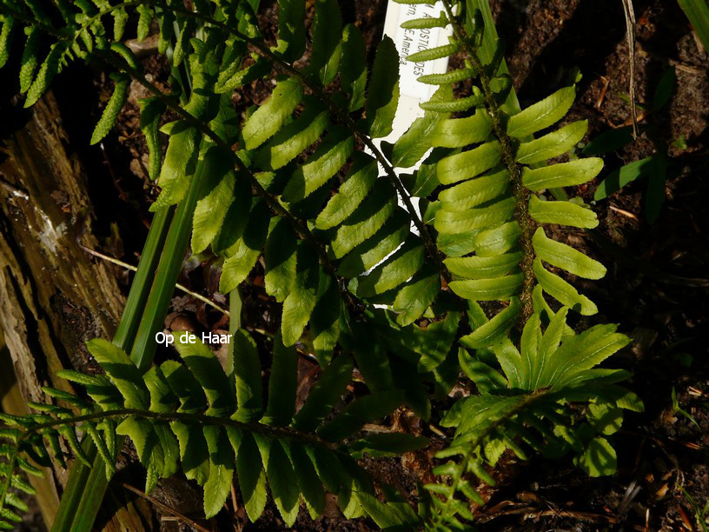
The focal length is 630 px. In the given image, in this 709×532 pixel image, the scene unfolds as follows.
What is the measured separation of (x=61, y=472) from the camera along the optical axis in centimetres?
211

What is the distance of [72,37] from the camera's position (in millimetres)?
1091

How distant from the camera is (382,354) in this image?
5.84ft

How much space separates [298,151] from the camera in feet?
4.37

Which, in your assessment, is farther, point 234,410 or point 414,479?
point 414,479

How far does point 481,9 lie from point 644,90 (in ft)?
2.93

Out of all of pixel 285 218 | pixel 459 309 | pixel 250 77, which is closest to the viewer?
pixel 250 77

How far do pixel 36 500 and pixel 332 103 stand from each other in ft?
9.26

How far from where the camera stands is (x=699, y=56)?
2324mm

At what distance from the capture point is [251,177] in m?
1.37

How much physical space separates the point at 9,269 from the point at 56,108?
2.05ft

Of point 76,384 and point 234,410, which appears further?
point 76,384

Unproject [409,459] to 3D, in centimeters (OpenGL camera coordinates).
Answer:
(18, -64, -207)

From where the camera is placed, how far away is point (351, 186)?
4.72 ft

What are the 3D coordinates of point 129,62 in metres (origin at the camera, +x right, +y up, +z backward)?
(-0.42, 0.38, -1.17)

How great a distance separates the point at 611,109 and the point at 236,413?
1.78 metres

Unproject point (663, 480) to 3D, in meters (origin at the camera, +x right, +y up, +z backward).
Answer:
(1.02, -0.70, -2.06)

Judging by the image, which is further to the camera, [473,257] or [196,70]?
[473,257]

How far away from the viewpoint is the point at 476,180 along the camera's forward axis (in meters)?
1.42

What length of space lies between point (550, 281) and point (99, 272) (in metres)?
1.57

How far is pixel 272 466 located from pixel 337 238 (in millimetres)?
546

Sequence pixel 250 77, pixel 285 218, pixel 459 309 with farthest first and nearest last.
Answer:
pixel 459 309
pixel 285 218
pixel 250 77

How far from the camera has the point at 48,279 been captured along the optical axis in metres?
2.25
